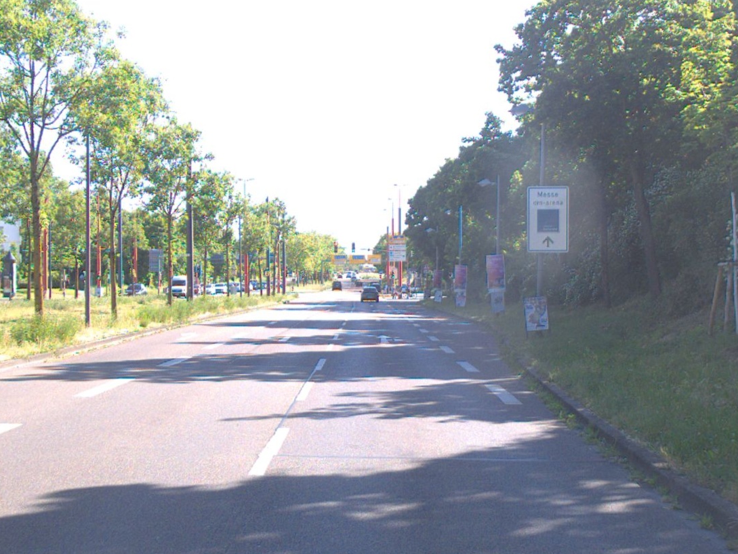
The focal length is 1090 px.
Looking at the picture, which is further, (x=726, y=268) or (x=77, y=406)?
(x=726, y=268)

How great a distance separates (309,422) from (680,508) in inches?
212

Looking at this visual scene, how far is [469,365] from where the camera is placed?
72.0 feet

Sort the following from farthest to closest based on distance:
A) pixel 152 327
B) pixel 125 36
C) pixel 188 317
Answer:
pixel 188 317 → pixel 152 327 → pixel 125 36

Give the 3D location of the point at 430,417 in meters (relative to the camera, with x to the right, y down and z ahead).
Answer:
(0.73, 1.59, 13.00)

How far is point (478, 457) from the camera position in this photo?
10017mm

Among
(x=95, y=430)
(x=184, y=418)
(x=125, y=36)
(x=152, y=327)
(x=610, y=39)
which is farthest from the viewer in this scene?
(x=152, y=327)

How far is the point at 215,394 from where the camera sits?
49.8 ft

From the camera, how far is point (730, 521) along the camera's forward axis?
7.10 metres

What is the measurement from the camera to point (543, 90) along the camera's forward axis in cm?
2798

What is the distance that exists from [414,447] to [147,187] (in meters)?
34.7

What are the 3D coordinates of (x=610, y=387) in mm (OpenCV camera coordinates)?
(3009, 1307, 13603)

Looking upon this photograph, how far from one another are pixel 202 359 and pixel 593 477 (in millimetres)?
14715

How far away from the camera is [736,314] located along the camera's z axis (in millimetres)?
18955

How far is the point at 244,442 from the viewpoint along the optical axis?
1068 cm

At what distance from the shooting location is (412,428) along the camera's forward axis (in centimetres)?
1190

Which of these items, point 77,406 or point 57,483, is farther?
point 77,406

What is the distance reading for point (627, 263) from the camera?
146 feet

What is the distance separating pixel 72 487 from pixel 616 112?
2276 centimetres

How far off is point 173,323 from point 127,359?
16.4m

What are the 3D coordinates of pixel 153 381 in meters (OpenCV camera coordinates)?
(-3.39, 1.56, 17.17)

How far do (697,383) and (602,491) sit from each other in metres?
6.12

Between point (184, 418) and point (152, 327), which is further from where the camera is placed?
point (152, 327)
